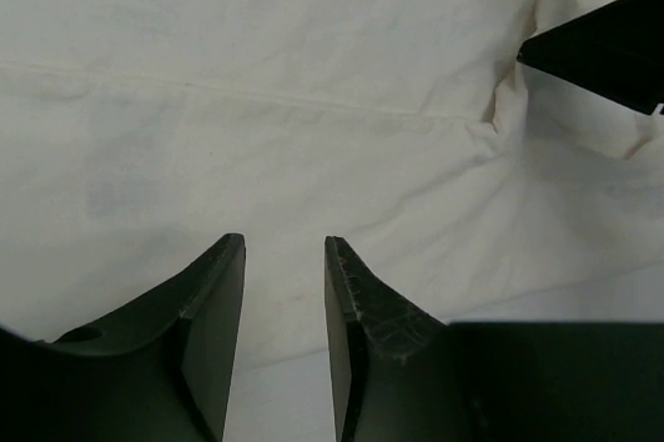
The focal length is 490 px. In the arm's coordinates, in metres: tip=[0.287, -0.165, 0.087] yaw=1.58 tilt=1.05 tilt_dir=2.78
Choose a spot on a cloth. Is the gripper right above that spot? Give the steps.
Cloth: at (155, 71)
Where the gripper would land: (196, 239)
Error right in the image ≈ -0.020 m
Error up in the image ≈ 0.070 m
Image right, in the arm's axes = (cos(yaw), sin(yaw)) = (cos(1.58), sin(1.58)) = (-0.009, 1.000)
Image up, in the arm's axes = (-sin(yaw), cos(yaw)) = (-1.000, -0.009)
Move = error right × image right + error up × image up = -0.020 × (-0.009, 1.000) + 0.070 × (-1.000, -0.009) = (-0.070, -0.021) m
Goal = tip + move = (0.287, -0.165) + (-0.070, -0.021) = (0.217, -0.186) m
Distance to move = √((-0.070)² + (-0.021)²) = 0.073 m
Lined up (within 0.02 m)? 0.073 ≥ 0.02, so no
